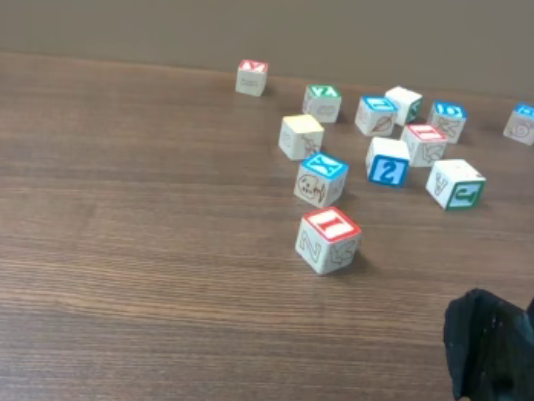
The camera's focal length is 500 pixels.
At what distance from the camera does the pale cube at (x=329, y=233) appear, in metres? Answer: ~0.330 metres
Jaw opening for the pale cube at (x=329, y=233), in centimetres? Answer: ~4.6 centimetres
